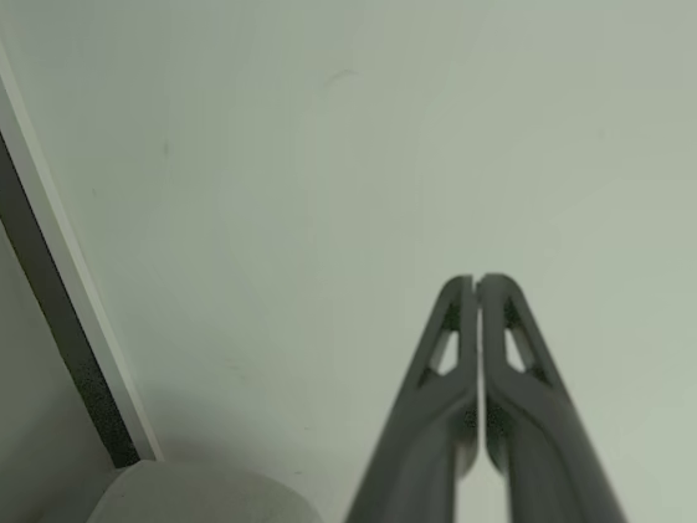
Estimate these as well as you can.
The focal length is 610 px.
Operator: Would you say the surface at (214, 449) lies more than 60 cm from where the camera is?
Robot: Yes.
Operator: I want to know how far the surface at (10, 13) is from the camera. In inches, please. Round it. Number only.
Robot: 23
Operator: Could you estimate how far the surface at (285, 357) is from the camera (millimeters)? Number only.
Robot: 763
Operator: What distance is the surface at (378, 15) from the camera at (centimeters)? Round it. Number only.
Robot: 52
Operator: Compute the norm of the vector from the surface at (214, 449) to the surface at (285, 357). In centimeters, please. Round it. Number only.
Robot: 21
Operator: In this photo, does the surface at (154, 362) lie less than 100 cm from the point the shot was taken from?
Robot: Yes.
